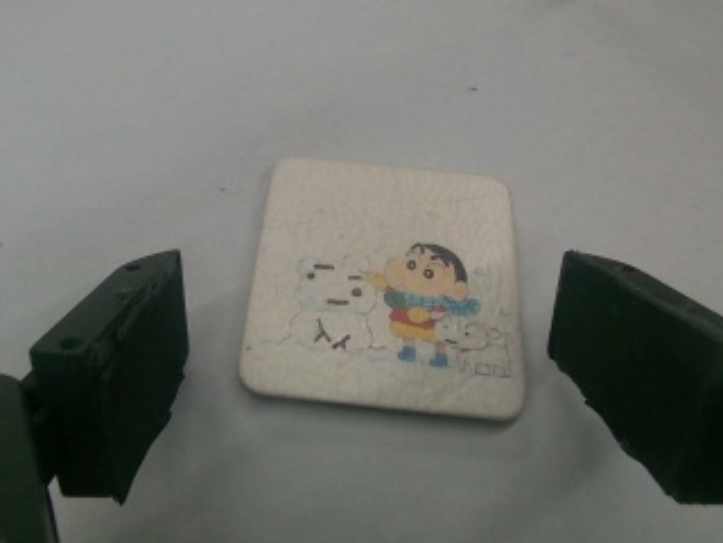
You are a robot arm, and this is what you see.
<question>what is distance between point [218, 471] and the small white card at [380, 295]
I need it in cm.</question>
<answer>approx. 4.8 cm</answer>
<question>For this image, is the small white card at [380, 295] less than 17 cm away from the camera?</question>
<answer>yes</answer>
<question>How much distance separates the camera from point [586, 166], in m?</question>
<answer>approx. 0.132 m</answer>
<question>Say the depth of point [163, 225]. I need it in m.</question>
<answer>approx. 0.115 m</answer>
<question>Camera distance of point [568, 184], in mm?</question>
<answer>approx. 130 mm</answer>
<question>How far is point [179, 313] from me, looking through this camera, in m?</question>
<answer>approx. 0.086 m</answer>
